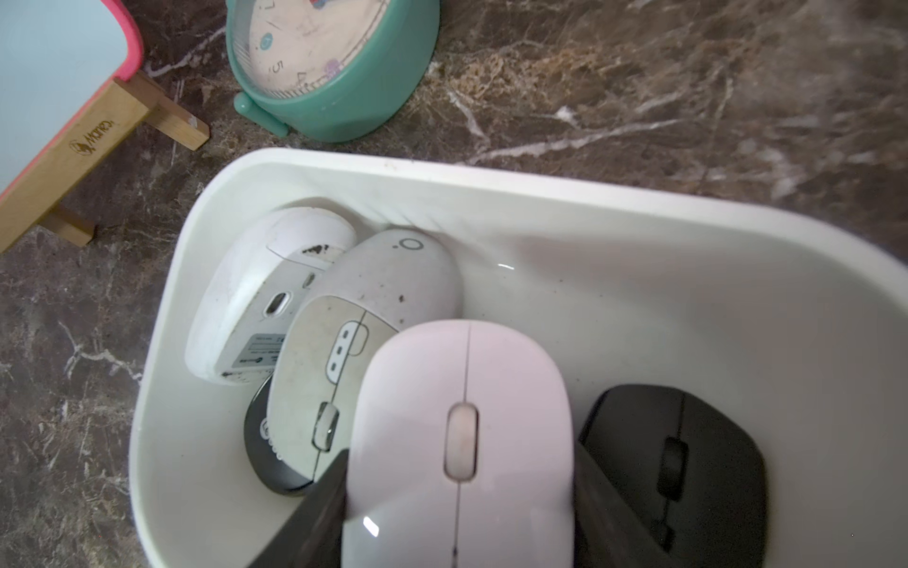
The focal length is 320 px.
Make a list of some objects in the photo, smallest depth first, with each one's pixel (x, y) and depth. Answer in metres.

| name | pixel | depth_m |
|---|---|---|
| black computer mouse | [694, 479] | 0.102 |
| black computer mouse | [275, 474] | 0.153 |
| teal alarm clock | [334, 71] | 0.160 |

